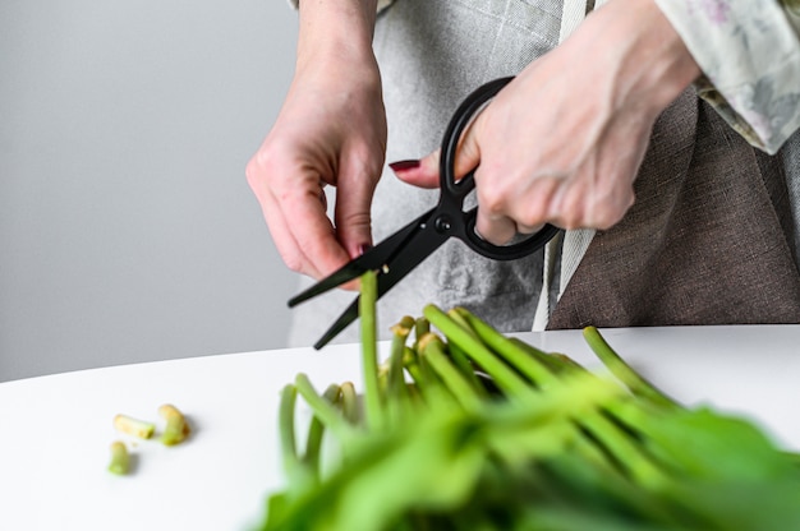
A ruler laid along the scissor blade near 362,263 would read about 0.08 m.
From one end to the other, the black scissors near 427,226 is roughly 0.17 m.
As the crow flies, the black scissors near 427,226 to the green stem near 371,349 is 0.13 m.
